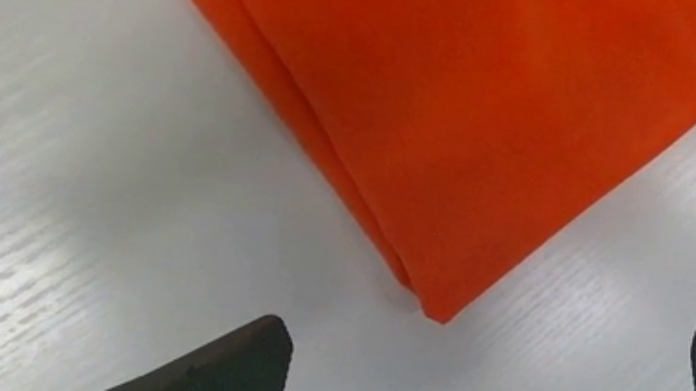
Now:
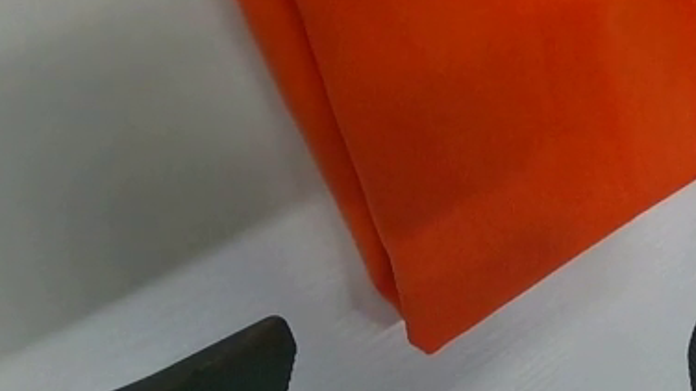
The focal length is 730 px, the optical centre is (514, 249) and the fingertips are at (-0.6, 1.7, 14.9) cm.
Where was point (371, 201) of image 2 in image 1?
[375, 211]
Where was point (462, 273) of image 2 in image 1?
[456, 257]
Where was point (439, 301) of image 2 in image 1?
[445, 279]
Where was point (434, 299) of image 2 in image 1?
[440, 278]
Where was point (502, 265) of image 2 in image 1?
[487, 248]
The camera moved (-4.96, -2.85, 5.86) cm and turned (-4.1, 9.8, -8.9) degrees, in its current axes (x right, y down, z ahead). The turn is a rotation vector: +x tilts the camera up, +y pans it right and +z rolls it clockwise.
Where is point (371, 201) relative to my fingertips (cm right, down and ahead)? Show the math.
Same point in image 1: (375, 211)
Lens distortion: small
With the camera's turn undone = (375, 211) rotated by (4.1, -9.8, 8.9) degrees = (251, 123)
Parallax in x = 251 - 371 = -120 px
Pixels from centre = 251 - 514 = -263 px
Depth = (focal length × move right - pixels from centre × move ahead) / parallax = (730 × (-4.96) - (-263) × 5.86) / (-120) = (-3620.8 - (-1541.18)) / (-120) = -2079.62 / (-120) = 17.3 cm
Right of the camera = (x - centre x) × depth / focal length = (371 - 514) × 17.3 / 730 = -3.4 cm
Down from the camera = (y - centre y) × depth / focal length = (201 - 249) × 17.3 / 730 = -1.1 cm
From the fingertips = (right, down, depth) - fingertips = (-3.4, -1.1, 17.3) - (-0.6, 1.7, 14.9) = (-2.8, -2.8, 2.4) cm
Is that point where the fingertips would close? no
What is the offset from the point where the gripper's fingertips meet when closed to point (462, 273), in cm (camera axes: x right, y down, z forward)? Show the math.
Same point in image 1: (456, 257)
Lens distortion: small
With the camera's turn undone = (456, 257) rotated by (4.1, -9.8, 8.9) degrees = (331, 185)
Parallax in x = 331 - 462 = -131 px
Pixels from centre = 331 - 514 = -183 px
Depth = (focal length × move right - pixels from centre × move ahead) / parallax = (730 × (-4.96) - (-183) × 5.86) / (-131) = (-3620.8 - (-1072.38)) / (-131) = -2548.42 / (-131) = 19.5 cm
Right of the camera = (x - centre x) × depth / focal length = (462 - 514) × 19.5 / 730 = -1.4 cm
Down from the camera = (y - centre y) × depth / focal length = (273 - 249) × 19.5 / 730 = 0.6 cm
From the fingertips = (right, down, depth) - fingertips = (-1.4, 0.6, 19.5) - (-0.6, 1.7, 14.9) = (-0.8, -1.1, 4.6) cm
Is that point where the fingertips would close? no
